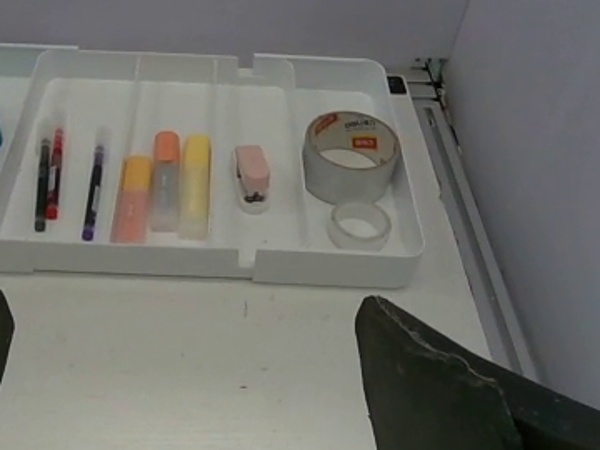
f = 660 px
the white divided tray located at x=144, y=265 distance from lens: 52 centimetres
measured depth of point x=565, y=207: 54 centimetres
nearer the camera, point x=114, y=252 or the metal rail located at x=475, y=247: Point x=114, y=252
nearer the camera, point x=479, y=172 or point x=577, y=360: Point x=577, y=360
the pink eraser located at x=254, y=174 distance to camera: 57 centimetres
direct distance the metal rail located at x=475, y=247–the pink eraser located at x=254, y=174: 22 centimetres
point x=39, y=110 distance to camera: 64 centimetres
